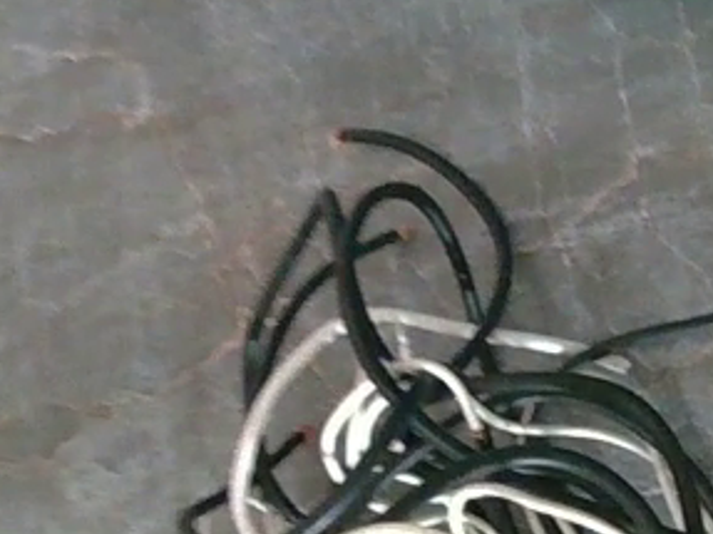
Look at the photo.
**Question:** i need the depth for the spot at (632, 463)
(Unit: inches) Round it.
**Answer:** Roughly 7 in

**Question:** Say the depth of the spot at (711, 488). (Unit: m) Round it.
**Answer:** Roughly 0.17 m

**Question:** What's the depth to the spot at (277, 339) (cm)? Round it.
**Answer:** Roughly 23 cm

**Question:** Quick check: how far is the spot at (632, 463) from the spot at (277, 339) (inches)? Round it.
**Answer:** Roughly 4 in

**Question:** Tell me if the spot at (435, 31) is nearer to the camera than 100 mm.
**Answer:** No

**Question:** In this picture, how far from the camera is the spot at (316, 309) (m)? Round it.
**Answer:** Roughly 0.23 m

